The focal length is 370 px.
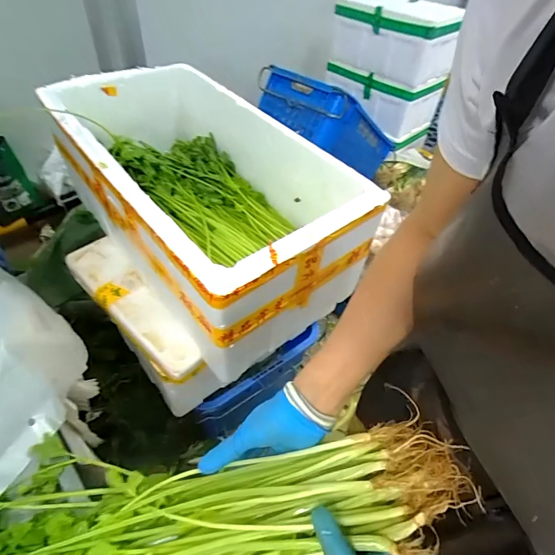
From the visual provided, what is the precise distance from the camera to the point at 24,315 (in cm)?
59.3

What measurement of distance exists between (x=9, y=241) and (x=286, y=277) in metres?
1.69

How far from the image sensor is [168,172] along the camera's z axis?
36.02 inches

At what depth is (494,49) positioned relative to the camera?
202mm

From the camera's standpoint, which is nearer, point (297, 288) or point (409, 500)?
point (409, 500)

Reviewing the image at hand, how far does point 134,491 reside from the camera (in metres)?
0.43

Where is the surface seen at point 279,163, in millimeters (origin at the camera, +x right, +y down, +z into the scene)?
(4, -262, 845)

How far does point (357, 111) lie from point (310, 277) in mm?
965

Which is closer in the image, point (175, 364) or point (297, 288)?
point (297, 288)

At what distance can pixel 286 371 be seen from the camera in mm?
1163

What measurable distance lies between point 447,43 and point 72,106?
1.64m

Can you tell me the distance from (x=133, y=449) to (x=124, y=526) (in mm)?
837

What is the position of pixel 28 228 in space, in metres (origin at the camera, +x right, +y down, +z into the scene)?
(-1.180, -0.231, 1.748)

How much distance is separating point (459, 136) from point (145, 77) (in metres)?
0.88

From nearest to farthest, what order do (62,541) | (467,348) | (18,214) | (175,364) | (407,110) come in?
1. (467,348)
2. (62,541)
3. (175,364)
4. (18,214)
5. (407,110)

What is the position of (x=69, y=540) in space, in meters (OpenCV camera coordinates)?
(-0.215, 0.272, 0.380)

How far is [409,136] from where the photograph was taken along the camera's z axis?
2.01 meters

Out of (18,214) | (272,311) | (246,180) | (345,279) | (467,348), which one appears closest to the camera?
(467,348)

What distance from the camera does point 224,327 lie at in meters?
0.56

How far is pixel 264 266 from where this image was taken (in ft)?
1.76

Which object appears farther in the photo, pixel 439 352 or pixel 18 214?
pixel 18 214

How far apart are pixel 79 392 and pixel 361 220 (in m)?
0.64

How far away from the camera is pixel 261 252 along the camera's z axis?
543mm
